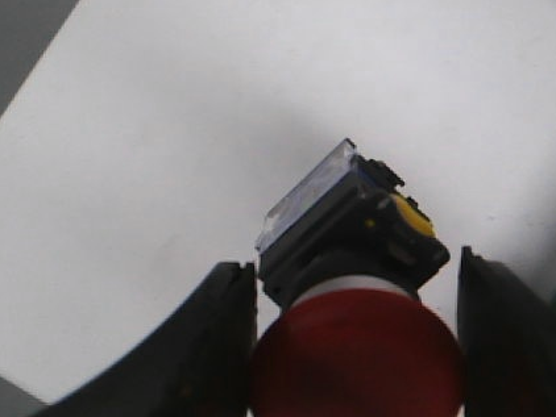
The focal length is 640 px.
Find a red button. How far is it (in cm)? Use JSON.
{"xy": [359, 367], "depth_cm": 10.7}
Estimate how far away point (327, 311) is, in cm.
10.6
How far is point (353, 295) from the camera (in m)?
0.11
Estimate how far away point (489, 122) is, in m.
0.30
